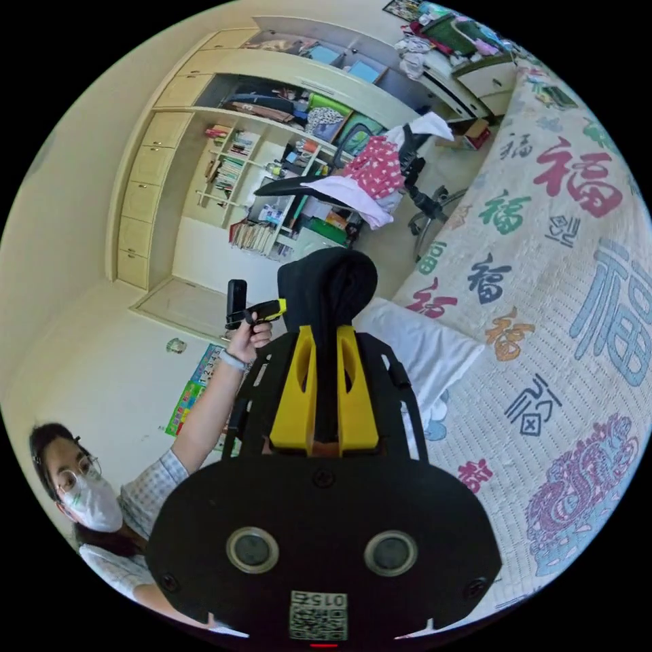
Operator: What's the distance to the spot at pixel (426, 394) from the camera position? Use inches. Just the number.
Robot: 9.1
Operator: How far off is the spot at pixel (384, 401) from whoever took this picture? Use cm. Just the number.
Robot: 7.1
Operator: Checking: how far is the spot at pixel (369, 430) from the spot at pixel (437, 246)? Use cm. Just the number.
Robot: 42.1
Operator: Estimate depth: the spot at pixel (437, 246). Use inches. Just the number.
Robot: 13.5
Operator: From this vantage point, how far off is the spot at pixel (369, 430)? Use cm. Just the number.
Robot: 6.1
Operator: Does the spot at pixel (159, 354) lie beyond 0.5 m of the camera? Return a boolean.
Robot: True
